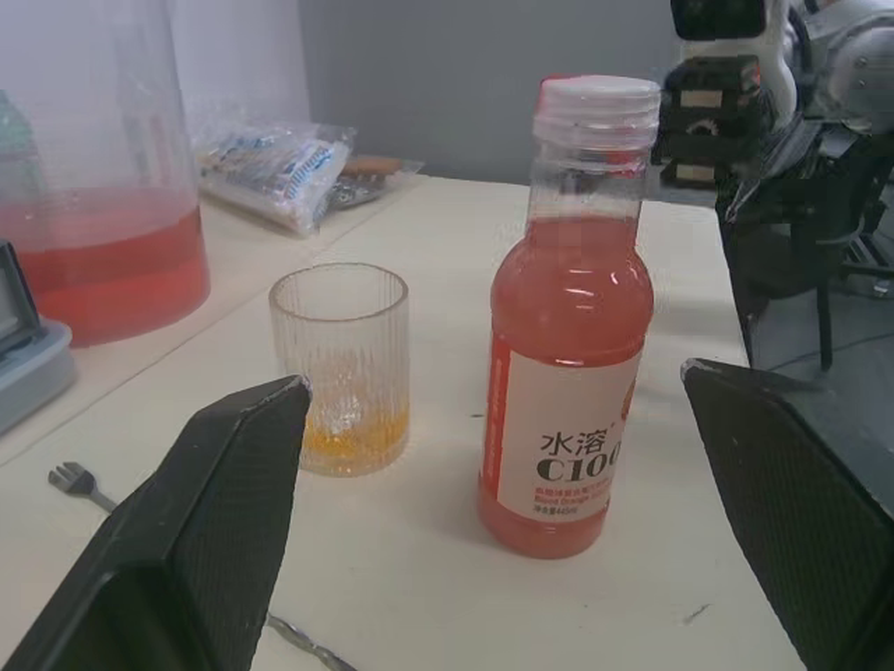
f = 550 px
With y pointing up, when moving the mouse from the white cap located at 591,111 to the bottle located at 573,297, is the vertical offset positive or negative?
Negative.
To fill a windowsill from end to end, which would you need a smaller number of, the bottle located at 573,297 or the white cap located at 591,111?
The bottle.
